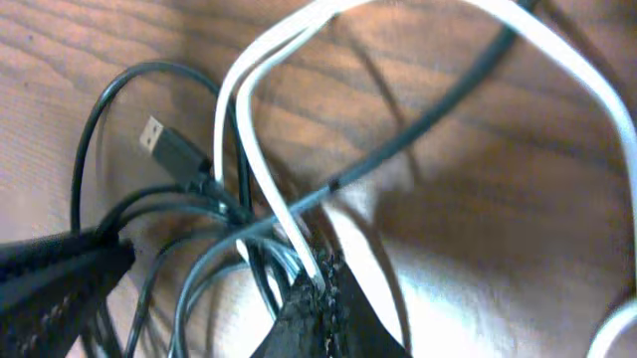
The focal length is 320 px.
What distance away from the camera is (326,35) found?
0.12 metres

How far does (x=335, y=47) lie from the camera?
12.2cm

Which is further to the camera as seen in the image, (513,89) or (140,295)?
(140,295)

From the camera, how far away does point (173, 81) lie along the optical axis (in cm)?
15.6

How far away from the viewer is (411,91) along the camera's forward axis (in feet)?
0.36

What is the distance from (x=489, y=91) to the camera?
10.1cm

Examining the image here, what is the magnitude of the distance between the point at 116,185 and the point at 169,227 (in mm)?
44

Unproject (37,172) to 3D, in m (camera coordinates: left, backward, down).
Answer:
(0.181, -0.208, -0.003)

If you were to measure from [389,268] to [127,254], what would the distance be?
0.13 meters

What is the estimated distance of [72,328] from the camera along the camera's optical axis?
0.14m

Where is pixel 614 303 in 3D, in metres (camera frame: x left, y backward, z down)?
(-0.084, -0.090, 0.036)

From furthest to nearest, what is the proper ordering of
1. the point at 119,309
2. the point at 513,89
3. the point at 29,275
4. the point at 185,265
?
the point at 119,309 > the point at 185,265 > the point at 29,275 > the point at 513,89

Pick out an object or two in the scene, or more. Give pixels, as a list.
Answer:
- white cable [251, 144]
- black cables [418, 129]

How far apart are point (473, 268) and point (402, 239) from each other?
0.079 ft

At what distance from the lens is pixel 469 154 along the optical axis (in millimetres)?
104

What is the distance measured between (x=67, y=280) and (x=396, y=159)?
138 millimetres

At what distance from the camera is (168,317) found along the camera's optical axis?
0.16 meters

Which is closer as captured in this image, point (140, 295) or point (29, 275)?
point (29, 275)
